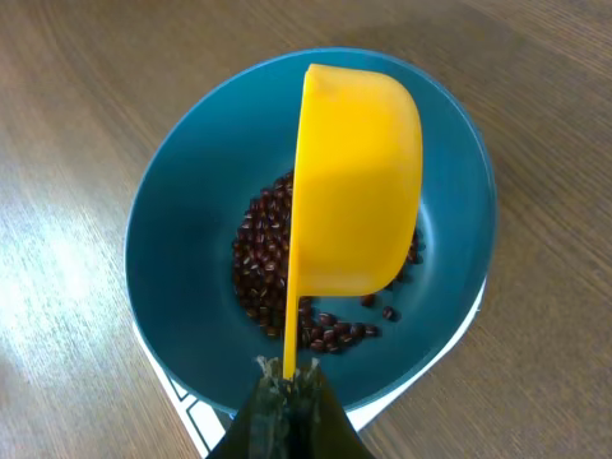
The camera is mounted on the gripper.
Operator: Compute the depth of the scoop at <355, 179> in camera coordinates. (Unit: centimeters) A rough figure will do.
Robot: 10 centimeters
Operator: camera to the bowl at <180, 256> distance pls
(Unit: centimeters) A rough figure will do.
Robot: 23 centimeters
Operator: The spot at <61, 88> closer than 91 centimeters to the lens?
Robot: Yep
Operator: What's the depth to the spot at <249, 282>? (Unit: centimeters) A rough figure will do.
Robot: 24 centimeters
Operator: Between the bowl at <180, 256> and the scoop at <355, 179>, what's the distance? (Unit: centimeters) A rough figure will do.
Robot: 15 centimeters
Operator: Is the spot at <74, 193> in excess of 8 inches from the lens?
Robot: Yep
